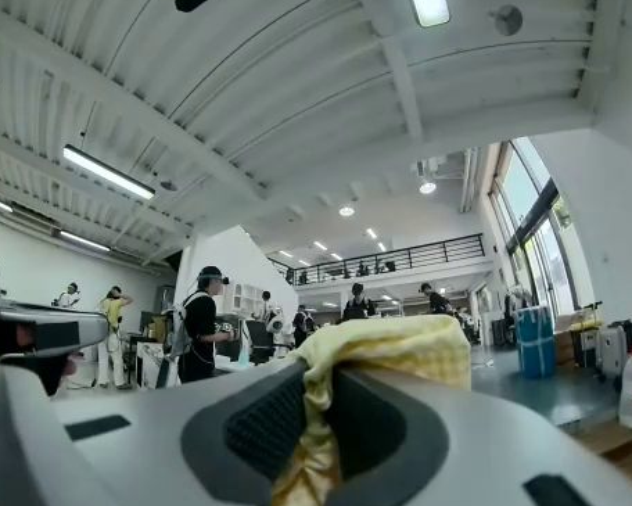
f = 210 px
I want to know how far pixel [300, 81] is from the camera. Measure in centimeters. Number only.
130.5
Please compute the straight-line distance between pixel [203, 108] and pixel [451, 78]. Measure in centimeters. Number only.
218.2
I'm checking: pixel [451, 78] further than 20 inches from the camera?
Yes
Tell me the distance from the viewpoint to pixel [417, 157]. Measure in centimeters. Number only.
182.6
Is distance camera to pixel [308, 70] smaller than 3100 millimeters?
Yes
